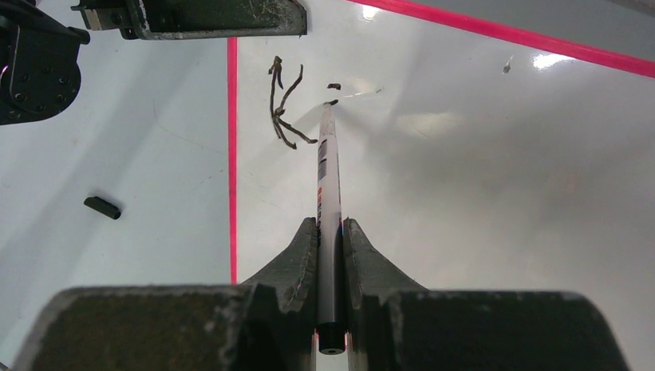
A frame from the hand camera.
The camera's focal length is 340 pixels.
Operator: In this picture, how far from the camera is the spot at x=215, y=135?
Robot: around 411 mm
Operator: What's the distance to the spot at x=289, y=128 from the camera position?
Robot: around 208 mm
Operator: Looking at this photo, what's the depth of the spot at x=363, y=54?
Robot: around 175 mm
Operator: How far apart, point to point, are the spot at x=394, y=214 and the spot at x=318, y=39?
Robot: around 114 mm
